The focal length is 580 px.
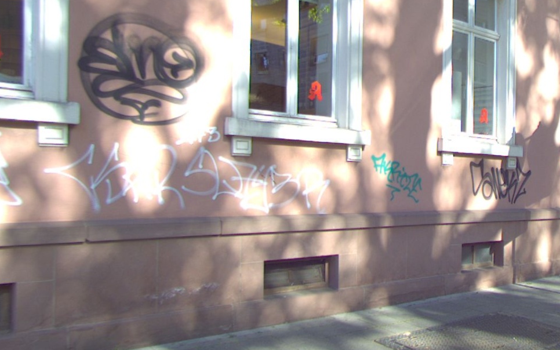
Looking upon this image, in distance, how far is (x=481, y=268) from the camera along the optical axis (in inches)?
249

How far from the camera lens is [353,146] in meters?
5.42

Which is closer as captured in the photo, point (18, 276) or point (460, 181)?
point (18, 276)

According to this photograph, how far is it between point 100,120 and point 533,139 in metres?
5.19

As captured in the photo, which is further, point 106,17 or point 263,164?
point 263,164

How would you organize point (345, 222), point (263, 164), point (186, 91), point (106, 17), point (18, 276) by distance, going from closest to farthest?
point (18, 276) < point (106, 17) < point (186, 91) < point (263, 164) < point (345, 222)

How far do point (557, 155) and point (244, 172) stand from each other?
467 cm

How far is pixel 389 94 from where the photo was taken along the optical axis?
567 cm

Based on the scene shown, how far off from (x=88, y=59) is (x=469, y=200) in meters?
4.15

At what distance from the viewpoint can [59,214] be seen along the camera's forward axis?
13.7 ft

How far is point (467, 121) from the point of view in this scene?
662cm

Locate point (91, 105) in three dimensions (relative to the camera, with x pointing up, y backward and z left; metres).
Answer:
(0.46, -4.26, 1.26)

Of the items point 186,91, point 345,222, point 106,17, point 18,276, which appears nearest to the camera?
point 18,276

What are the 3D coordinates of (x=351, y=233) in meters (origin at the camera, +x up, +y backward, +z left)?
(-0.52, -5.34, -0.67)

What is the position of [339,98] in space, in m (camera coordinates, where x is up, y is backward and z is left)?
(0.71, -5.57, -0.58)

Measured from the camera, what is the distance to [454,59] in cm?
712

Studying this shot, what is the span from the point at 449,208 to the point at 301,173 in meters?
1.93

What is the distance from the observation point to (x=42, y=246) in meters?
4.04

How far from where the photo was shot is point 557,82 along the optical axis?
7270 millimetres

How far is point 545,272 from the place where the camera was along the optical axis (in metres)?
6.94

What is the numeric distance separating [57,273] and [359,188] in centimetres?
264

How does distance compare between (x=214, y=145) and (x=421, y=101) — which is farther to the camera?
(x=421, y=101)

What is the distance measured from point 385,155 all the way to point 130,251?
2.58m
